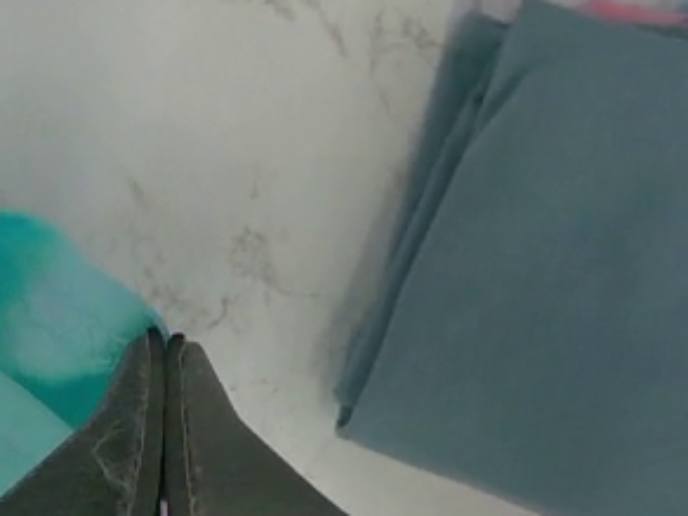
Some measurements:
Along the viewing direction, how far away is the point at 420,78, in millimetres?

~416 mm

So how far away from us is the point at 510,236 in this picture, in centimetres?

~36.8 cm

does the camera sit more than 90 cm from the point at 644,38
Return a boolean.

false

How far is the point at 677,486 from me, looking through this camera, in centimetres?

~36.5 cm

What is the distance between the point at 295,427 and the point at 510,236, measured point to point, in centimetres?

~11.7 cm

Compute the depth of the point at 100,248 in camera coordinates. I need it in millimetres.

~358 mm

